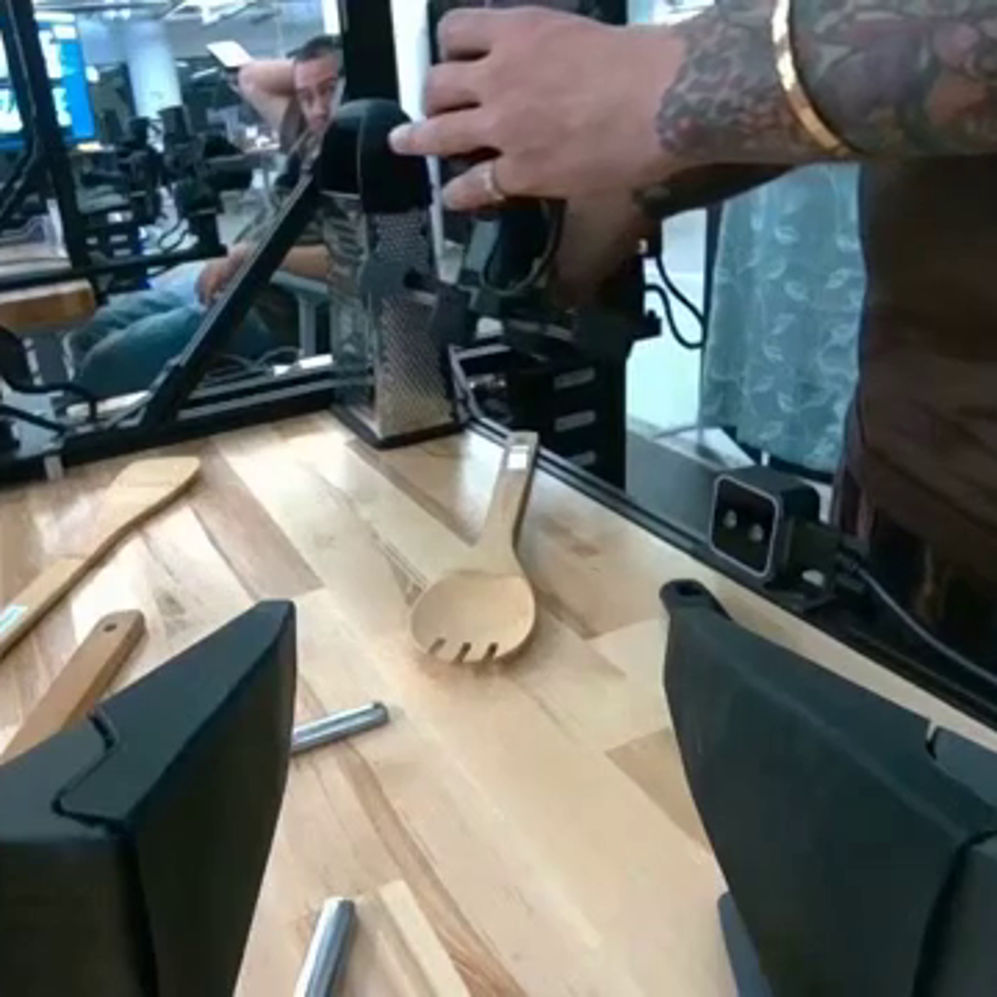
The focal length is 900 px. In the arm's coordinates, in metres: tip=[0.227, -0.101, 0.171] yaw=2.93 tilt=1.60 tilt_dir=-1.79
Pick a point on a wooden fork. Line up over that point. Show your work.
Wooden fork: at (477, 577)
Going straight down, the gripper lands: below the picture
Offset right in the picture ≈ 0.012 m
Offset up in the picture ≈ 0.344 m
Picture right, in the arm's axes = (cos(yaw), sin(yaw)) = (cos(2.93), sin(2.93)) = (-0.978, 0.210)
Picture up, in the arm's axes = (-sin(yaw), cos(yaw)) = (-0.210, -0.978)
Move = offset right × picture right + offset up × picture up = 0.012 × (-0.978, 0.210) + 0.344 × (-0.210, -0.978) = (-0.084, -0.334) m
New position = tip + move = (0.227, -0.101) + (-0.084, -0.334) = (0.143, -0.435) m
Distance to move = √((-0.084)² + (-0.334)²) = 0.344 m
Already lined up (within 0.02 m)? 0.344 ≥ 0.02, so no
